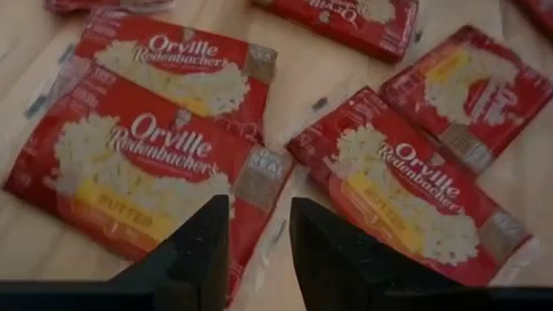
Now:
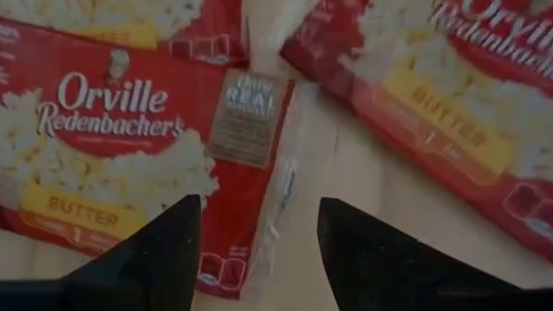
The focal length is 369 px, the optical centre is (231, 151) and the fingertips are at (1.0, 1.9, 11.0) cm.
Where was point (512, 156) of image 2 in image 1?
[421, 242]
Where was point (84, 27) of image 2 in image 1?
[157, 91]
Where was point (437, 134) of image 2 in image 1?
[378, 218]
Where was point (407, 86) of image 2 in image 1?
[362, 185]
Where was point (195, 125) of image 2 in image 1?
[226, 171]
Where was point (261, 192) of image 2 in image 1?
[262, 227]
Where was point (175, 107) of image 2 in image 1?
[215, 156]
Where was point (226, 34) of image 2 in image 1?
[255, 124]
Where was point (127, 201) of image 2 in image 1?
[164, 210]
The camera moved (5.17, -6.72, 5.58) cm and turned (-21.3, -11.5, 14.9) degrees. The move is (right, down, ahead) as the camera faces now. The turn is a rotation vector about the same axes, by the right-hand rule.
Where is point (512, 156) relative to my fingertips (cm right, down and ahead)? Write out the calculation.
In image 1: (421, 242)
Lens distortion: small
Corrected for the turn = (421, 242) rotated by (21.3, 11.5, -14.9) degrees = (529, 37)
Parallax in y = 37 - 156 = -119 px
Pixels from centre = 37 - 151 = -114 px
Depth = (focal length × move down - pixels from centre × move ahead) / parallax = (369 × (-6.72) - (-114) × 5.58) / (-119) = (-2479.68 - (-636.12)) / (-119) = -1843.56 / (-119) = 15.5 cm
Right of the camera ≈ 12.0 cm
Down from the camera ≈ 0.2 cm
From the fingertips = (right, down, depth) - fingertips = (12.0, 0.2, 15.5) - (1.0, 1.9, 11.0) = (11.0, -1.7, 4.5) cm
Between the fingers? no
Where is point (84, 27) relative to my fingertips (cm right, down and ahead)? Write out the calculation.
In image 1: (157, 91)
Lens distortion: small
Corrected for the turn = (157, 91) rotated by (21.3, 11.5, -14.9) degrees = (194, -47)
Parallax in x = 194 - 84 = 110 px
Pixels from centre = 194 - 231 = -37 px
Depth = (focal length × move right - pixels from centre × move ahead) / parallax = (369 × 5.17 - (-37) × 5.58) / 110 = (1907.73 - (-206.46)) / 110 = 2114.19 / 110 = 19.2 cm
Right of the camera = (x - centre x) × depth / focal length = (84 - 231) × 19.2 / 369 = -7.6 cm
Down from the camera = (y - centre y) × depth / focal length = (27 - 151) × 19.2 / 369 = -6.5 cm
From the fingertips = (right, down, depth) - fingertips = (-7.6, -6.5, 19.2) - (1.0, 1.9, 11.0) = (-8.6, -8.4, 8.2) cm
Between the fingers? no
